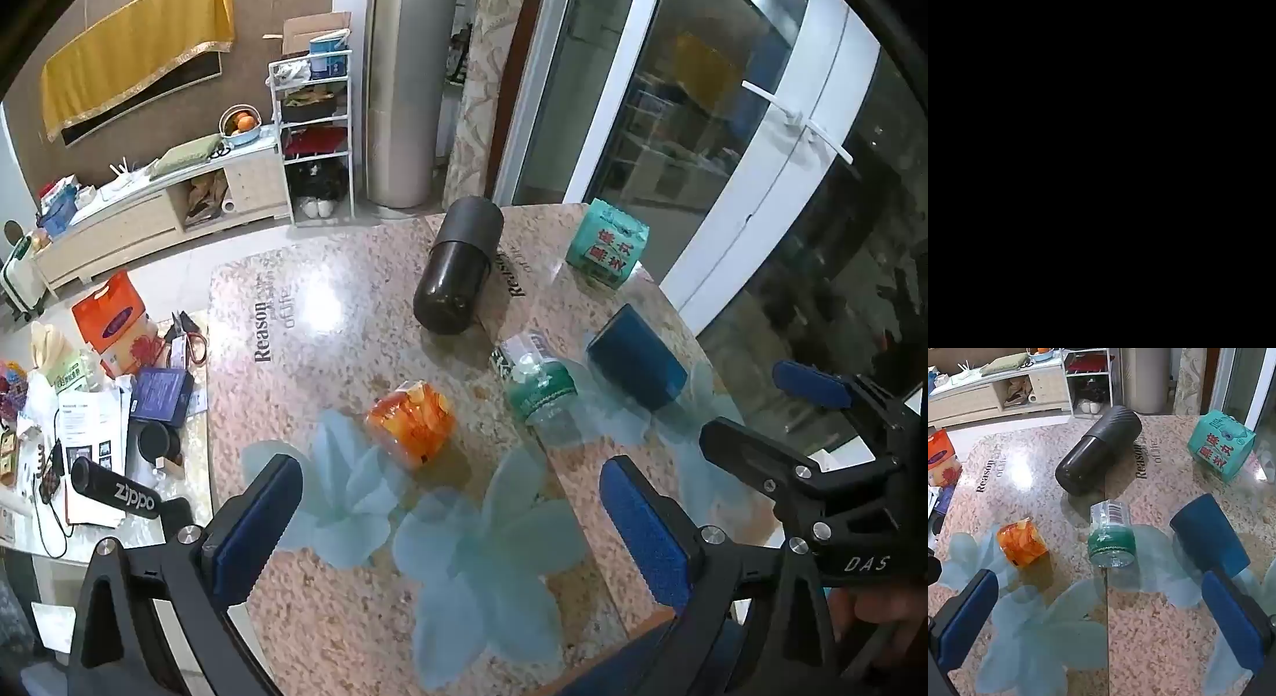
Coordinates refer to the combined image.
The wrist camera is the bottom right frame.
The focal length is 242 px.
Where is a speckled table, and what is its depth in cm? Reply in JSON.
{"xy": [1159, 646], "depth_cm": 27.0}
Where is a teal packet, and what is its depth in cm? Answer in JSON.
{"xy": [1222, 448], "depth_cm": 35.0}
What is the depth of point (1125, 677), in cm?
25.0
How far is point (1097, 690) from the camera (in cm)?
24.2
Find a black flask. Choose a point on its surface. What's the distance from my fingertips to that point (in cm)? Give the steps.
Where the fingertips would meet: at (1104, 566), depth ≈ 12.9 cm
Black flask: at (1095, 454), depth ≈ 38.5 cm
Ahead = object depth − fingertip depth = 38.5 − 12.9 = 25.6 cm
Right of the fingertips ≈ -1.1 cm
Down from the fingertips ≈ -11.1 cm
Distance = √(ahead² + right² + down²) = √(25.6² + (-1.1)² + (-11.1)²) = 27.9 cm
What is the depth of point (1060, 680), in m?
0.253
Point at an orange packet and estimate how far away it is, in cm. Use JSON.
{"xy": [1020, 543], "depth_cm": 31.0}
